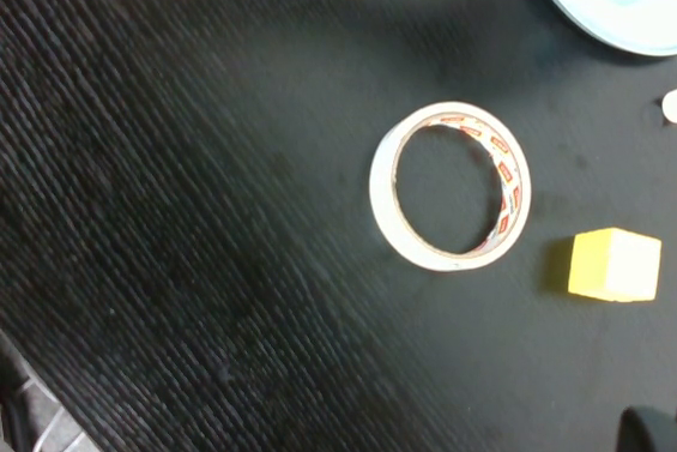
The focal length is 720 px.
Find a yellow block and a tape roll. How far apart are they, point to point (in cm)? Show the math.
Yellow block: at (616, 261), depth ~ 44.8 cm
Tape roll: at (464, 118), depth ~ 44.1 cm
Gap in the image plane ~ 12.9 cm
Depth gap = 44.8 - 44.1 = 0.7 cm
Distance = sqrt(gap in the image plane**2 + depth gap**2) = sqrt(12.9**2 + 0.7**2) = 12.9 cm
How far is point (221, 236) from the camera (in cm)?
39.5
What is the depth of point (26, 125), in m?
0.36
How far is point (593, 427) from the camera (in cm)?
48.2
